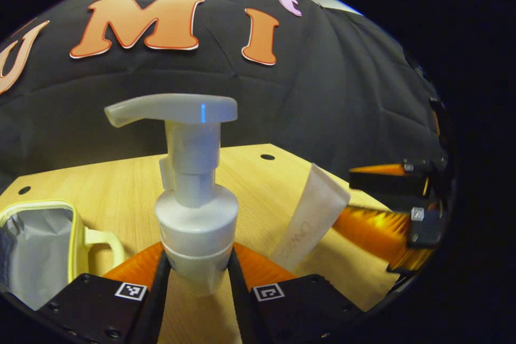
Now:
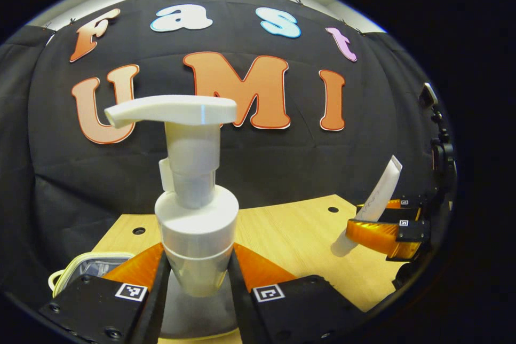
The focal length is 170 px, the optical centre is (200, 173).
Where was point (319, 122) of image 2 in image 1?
[240, 49]
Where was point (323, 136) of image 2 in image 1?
[246, 66]
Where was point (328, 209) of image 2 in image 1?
[262, 156]
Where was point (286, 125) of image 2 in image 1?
[193, 46]
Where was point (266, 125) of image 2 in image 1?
[165, 45]
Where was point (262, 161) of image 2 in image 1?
[159, 90]
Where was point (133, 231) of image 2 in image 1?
[19, 192]
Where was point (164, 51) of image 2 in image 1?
out of view
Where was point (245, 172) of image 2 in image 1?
hidden
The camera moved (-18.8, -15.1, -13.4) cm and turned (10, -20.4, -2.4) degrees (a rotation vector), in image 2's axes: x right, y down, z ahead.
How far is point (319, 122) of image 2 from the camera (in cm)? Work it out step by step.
In image 1: (240, 49)
Lens distortion: too large to triangulate
Estimated depth ~ 56.9 cm
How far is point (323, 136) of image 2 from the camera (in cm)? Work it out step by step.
In image 1: (246, 66)
Lens distortion: too large to triangulate
Estimated depth ~ 60.1 cm
